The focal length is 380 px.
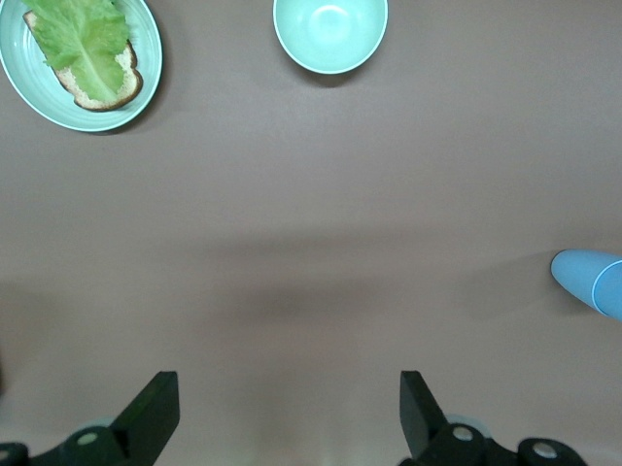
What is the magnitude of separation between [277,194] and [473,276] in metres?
0.32

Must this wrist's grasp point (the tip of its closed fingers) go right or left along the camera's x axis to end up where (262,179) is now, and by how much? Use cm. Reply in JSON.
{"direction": "left", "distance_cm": 6.1}

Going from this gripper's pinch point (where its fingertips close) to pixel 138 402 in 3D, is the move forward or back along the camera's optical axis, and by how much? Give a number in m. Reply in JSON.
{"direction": "back", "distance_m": 0.041}

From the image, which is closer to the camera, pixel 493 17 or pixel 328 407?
pixel 493 17

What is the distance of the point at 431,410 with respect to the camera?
117 mm

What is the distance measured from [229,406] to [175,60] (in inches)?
20.63

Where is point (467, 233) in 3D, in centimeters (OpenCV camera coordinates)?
(22.8, -0.6, 55.6)

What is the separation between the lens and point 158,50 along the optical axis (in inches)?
18.57

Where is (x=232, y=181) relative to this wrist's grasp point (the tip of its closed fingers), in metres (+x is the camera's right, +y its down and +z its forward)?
(-0.104, -0.141, 0.364)

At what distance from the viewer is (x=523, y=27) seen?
49.4 cm

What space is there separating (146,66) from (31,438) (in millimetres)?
617

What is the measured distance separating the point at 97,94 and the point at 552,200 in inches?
25.16

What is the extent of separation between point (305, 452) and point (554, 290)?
0.48 metres

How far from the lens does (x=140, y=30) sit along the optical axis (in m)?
0.47

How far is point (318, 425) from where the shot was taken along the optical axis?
0.62m

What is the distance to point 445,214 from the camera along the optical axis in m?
0.55

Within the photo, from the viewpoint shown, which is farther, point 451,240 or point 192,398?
point 192,398

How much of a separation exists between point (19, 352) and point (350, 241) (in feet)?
1.77

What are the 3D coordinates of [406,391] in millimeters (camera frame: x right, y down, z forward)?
(34, 56, 137)

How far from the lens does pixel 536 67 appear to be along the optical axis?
1.660ft

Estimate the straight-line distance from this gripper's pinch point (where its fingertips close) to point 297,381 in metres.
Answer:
0.47

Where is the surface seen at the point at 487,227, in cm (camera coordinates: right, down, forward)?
(25.6, -1.4, 55.5)

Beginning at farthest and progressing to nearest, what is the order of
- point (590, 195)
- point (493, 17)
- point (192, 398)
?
1. point (192, 398)
2. point (590, 195)
3. point (493, 17)

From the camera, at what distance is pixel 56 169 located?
0.52 metres

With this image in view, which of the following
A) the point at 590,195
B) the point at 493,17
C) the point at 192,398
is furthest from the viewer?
the point at 192,398

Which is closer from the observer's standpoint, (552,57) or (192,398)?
(552,57)

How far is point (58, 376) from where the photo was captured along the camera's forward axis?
0.59m
